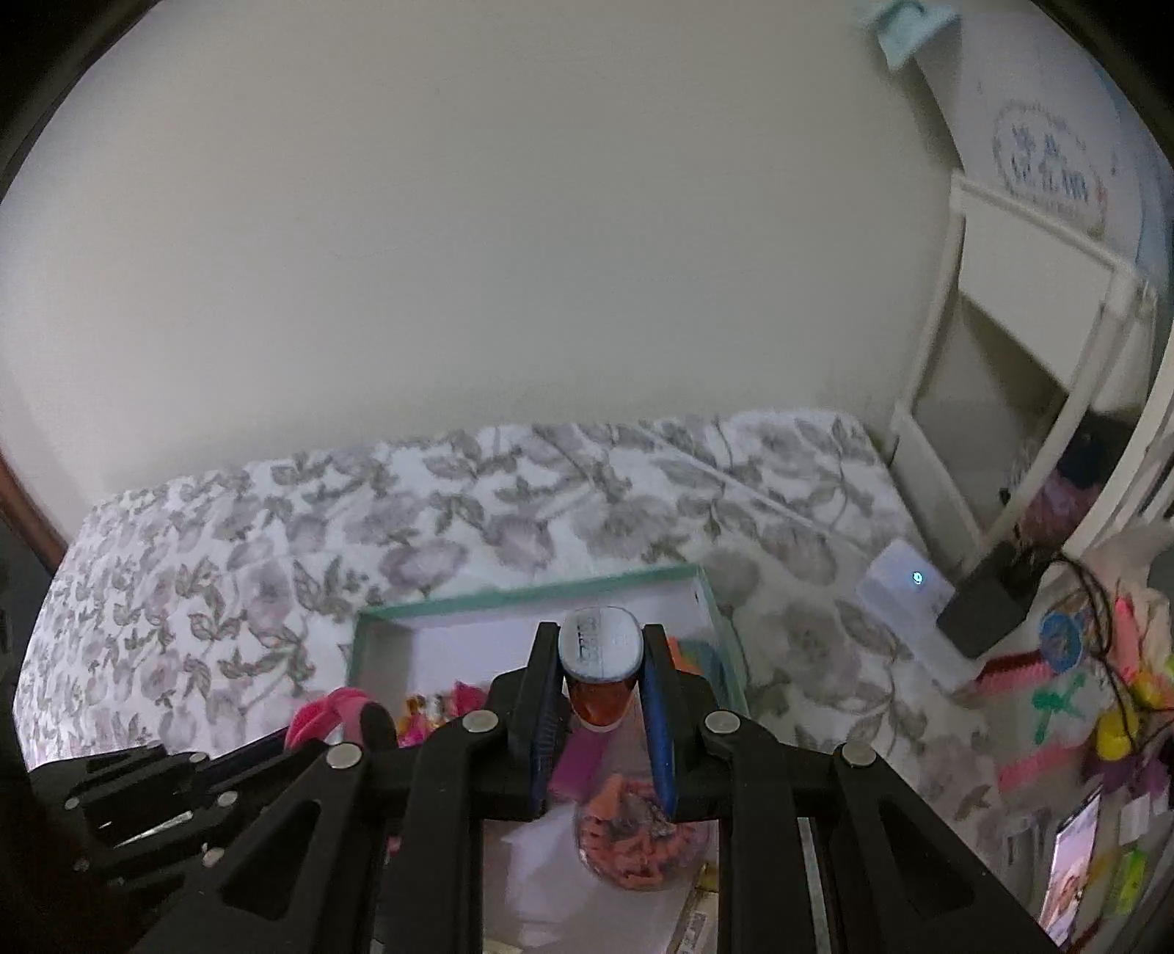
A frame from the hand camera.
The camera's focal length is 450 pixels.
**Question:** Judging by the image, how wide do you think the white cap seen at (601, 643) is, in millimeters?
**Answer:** 20 mm

